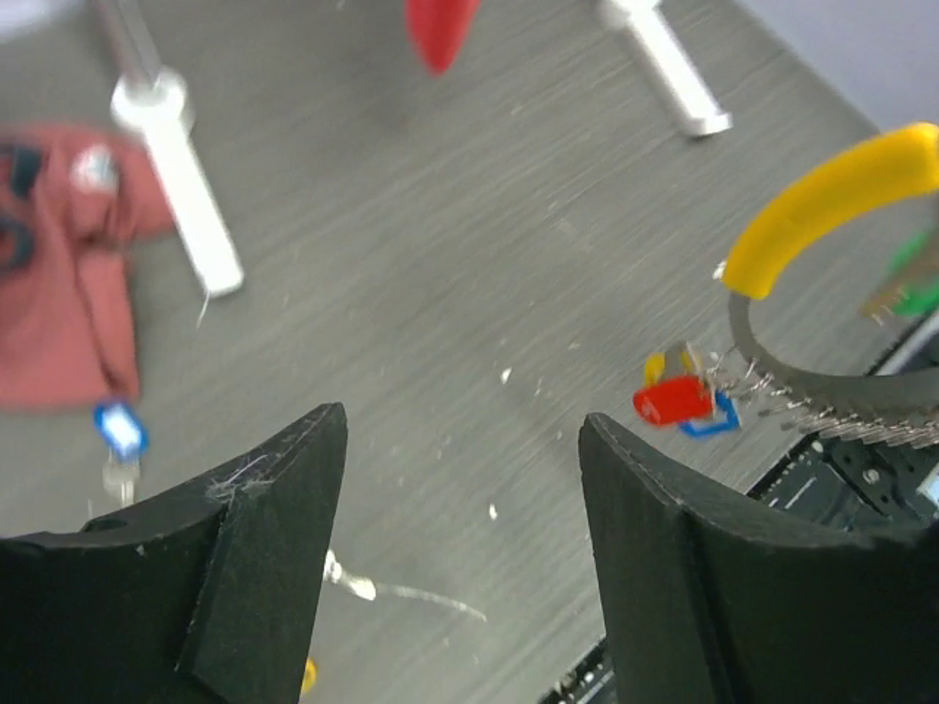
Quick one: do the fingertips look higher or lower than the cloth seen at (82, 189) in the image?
lower
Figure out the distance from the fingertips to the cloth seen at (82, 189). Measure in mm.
408 millimetres
